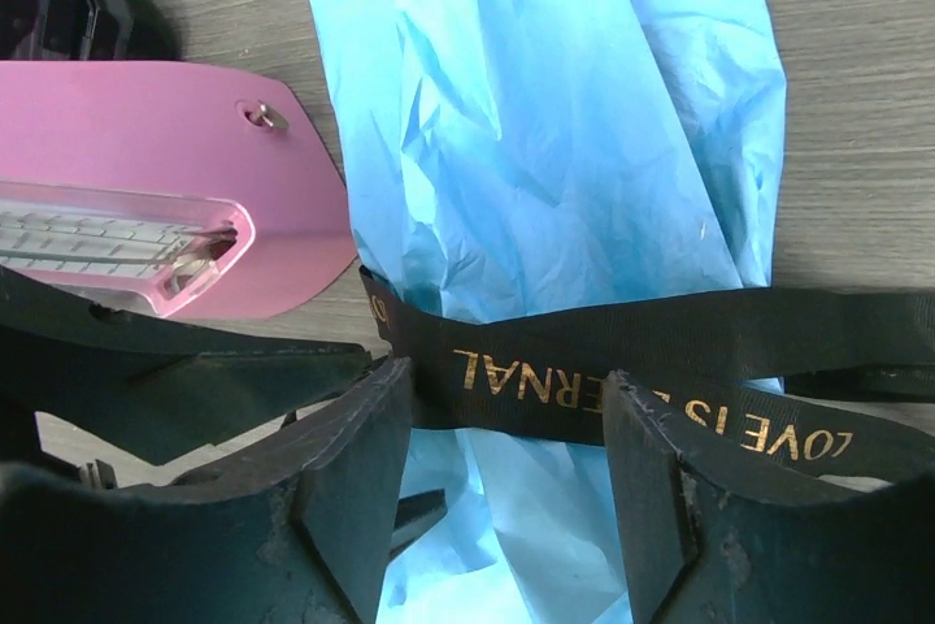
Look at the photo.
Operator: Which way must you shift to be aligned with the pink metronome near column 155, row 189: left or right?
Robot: The pink metronome near column 155, row 189 is positioned to the gripper's left.
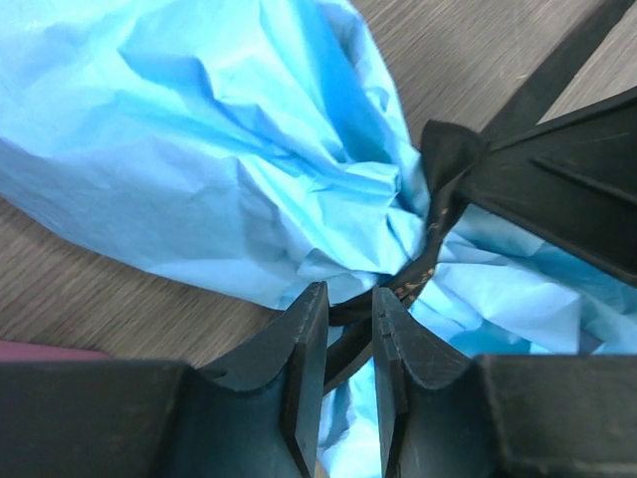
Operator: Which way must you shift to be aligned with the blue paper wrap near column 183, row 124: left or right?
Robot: The blue paper wrap near column 183, row 124 is positioned to the gripper's left.
